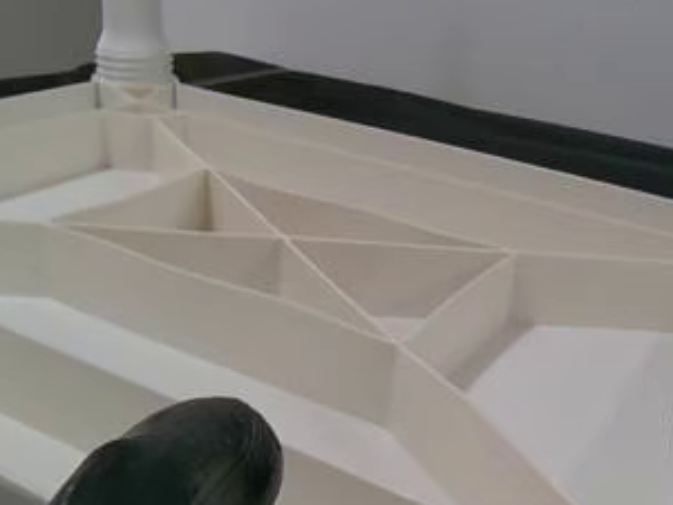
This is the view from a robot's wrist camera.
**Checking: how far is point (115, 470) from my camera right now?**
Seen from the camera, point (115, 470) lies at a depth of 76 mm.

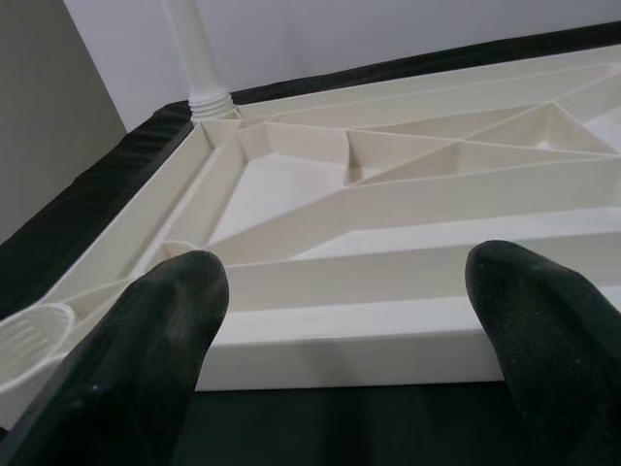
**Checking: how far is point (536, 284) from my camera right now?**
Seen from the camera, point (536, 284) lies at a depth of 74 mm.

